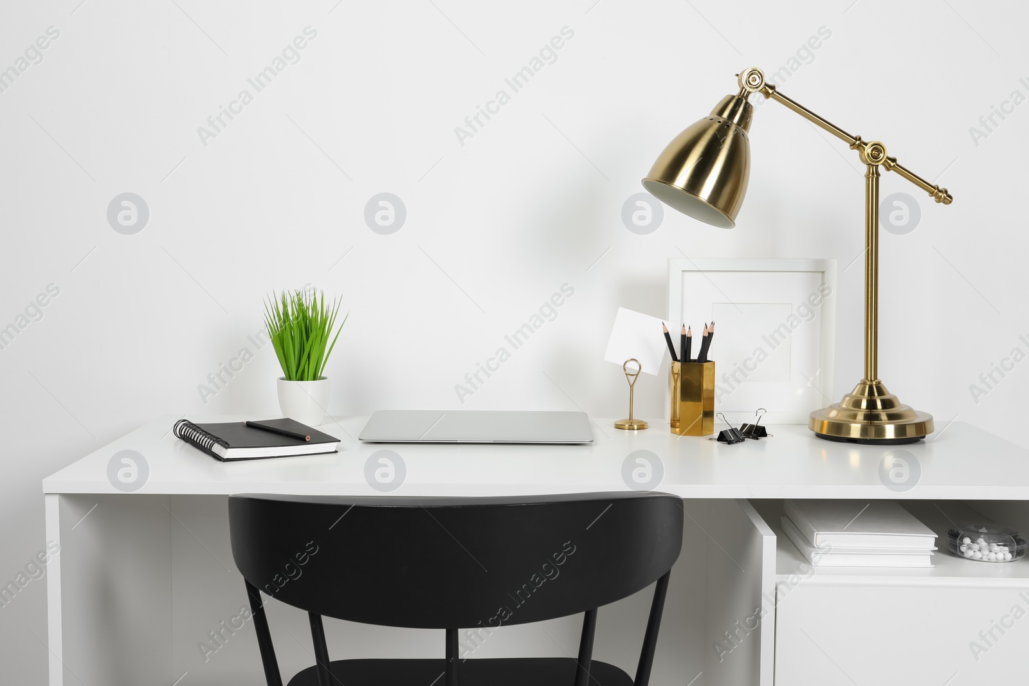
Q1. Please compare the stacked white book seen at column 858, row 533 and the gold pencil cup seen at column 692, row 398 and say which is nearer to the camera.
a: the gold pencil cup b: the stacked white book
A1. b

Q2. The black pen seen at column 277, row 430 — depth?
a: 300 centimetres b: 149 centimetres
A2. b

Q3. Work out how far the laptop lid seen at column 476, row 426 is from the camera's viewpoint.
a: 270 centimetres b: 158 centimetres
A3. b

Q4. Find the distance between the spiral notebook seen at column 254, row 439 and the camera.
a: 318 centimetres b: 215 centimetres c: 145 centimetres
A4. c

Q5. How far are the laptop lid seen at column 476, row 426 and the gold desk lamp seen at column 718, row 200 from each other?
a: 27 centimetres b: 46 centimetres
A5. b

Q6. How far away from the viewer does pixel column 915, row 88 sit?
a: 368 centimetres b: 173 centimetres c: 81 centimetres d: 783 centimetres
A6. b

